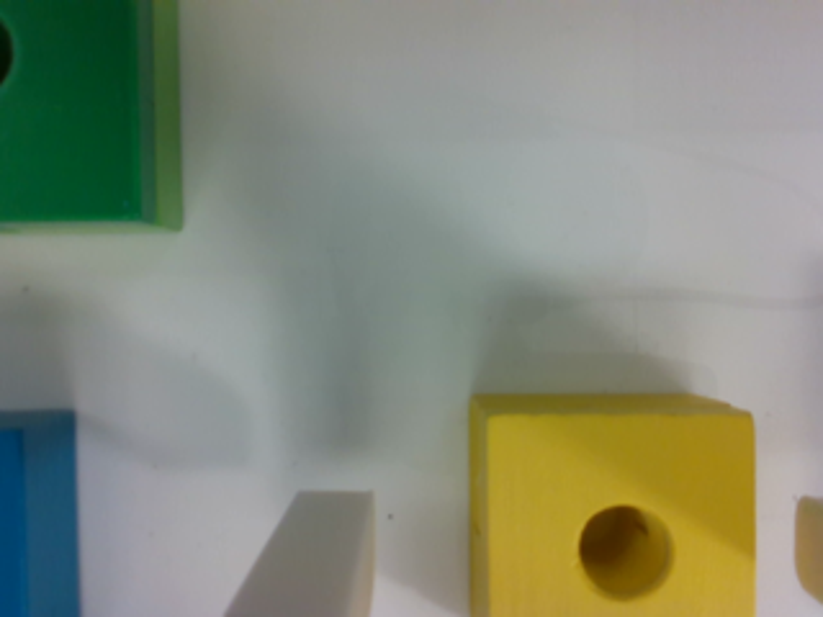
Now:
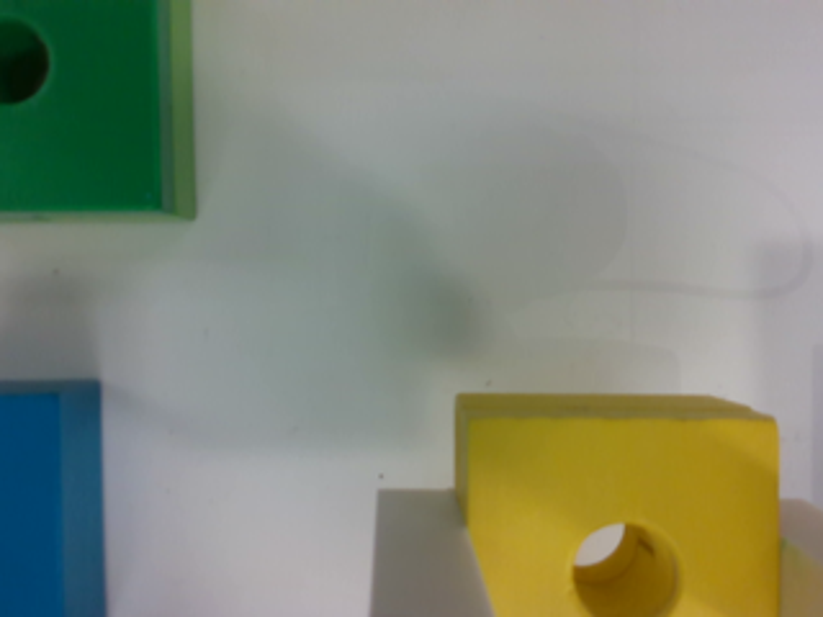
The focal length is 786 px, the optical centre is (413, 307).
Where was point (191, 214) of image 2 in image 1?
[177, 225]
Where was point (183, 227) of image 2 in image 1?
[169, 239]
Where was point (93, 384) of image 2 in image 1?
[66, 414]
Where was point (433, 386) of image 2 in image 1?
[442, 409]
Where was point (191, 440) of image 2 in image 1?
[177, 474]
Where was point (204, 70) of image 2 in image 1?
[187, 68]
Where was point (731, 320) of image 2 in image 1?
[763, 331]
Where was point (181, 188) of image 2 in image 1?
[163, 196]
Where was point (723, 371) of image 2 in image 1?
[756, 387]
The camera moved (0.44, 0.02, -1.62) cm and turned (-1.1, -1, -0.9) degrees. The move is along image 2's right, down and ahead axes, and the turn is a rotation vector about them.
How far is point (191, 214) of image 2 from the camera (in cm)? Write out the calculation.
In image 1: (177, 225)
Lens distortion: small
Without the rotation = (177, 225) rotated by (1.1, 1, 0.9) degrees = (193, 207)
Shift in y = 207 - 214 = -7 px, too small to triangulate
Depth ~ 18.6 cm
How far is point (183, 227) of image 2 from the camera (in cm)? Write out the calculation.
In image 1: (169, 239)
Lens distortion: small
Without the rotation = (169, 239) rotated by (1.1, 1, 0.9) degrees = (185, 220)
Shift in y = 220 - 227 = -7 px, too small to triangulate
Depth ~ 19.1 cm
